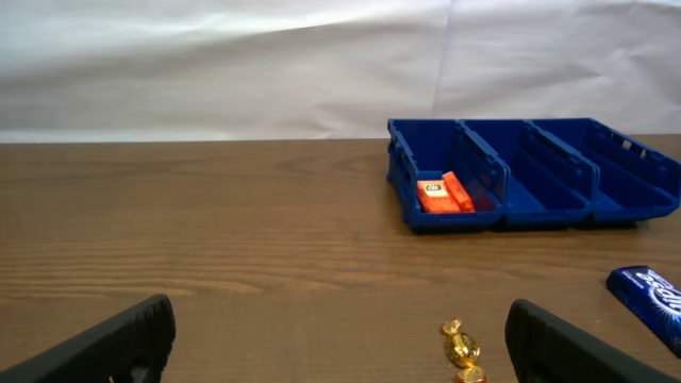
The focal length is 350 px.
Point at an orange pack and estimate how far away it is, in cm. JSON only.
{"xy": [444, 194], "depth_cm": 40.0}
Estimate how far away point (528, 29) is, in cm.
52.8
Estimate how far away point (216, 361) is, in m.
0.261
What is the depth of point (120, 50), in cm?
54.7
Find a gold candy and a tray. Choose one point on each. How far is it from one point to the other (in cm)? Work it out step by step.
Gold candy: pixel (460, 349), depth ≈ 25.9 cm
Tray: pixel (532, 214), depth ≈ 37.3 cm
Gap in the image plane ≈ 15.4 cm
Depth gap = 37.3 - 25.9 = 11.4 cm
Total distance = sqrt(gap in the image plane^2 + depth gap^2) = sqrt(15.4^2 + 11.4^2) = 19.2 cm
